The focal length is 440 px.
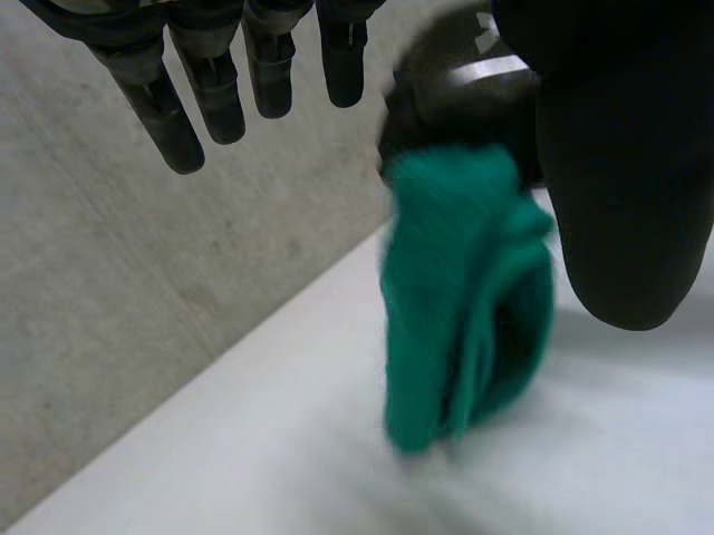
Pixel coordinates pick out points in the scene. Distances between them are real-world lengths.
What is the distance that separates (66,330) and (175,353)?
148mm

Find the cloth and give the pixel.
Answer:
[463,302]

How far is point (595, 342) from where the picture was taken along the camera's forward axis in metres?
0.32

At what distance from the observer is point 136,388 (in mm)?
637

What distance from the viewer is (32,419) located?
1.870 ft

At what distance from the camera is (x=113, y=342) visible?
0.62 meters

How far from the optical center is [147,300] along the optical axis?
642 millimetres

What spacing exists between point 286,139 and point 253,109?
0.235ft

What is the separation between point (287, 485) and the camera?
1.169 ft

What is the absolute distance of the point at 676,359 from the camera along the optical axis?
0.28 meters

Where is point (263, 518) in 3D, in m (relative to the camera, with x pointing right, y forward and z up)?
(-0.073, 0.338, -0.193)

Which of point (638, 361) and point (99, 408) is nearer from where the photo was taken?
point (638, 361)

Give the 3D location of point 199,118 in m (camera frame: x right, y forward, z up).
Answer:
(-0.244, 0.669, 0.235)

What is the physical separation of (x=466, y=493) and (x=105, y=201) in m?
0.59

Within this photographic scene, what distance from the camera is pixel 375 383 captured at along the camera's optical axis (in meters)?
0.41

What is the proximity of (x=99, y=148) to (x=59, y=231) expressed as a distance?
0.12m

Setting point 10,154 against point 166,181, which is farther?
point 166,181

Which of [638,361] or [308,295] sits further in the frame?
[308,295]
